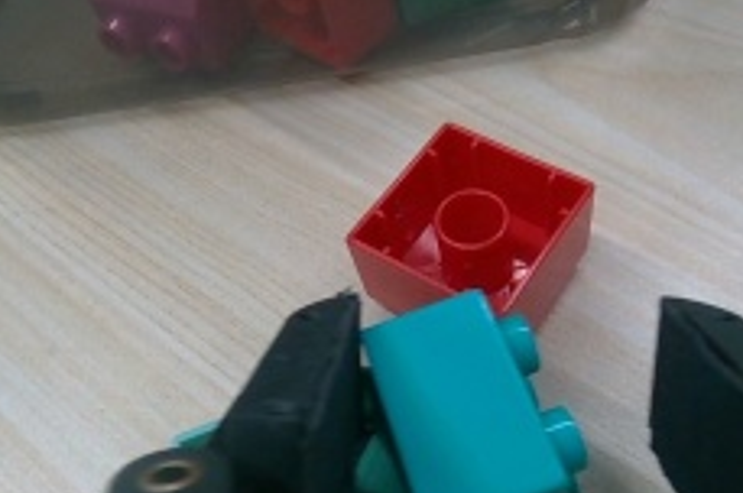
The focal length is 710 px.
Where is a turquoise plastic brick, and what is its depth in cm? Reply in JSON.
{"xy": [491, 455], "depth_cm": 8.1}
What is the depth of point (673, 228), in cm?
14.4
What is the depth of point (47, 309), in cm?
14.9
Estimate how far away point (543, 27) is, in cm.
16.6
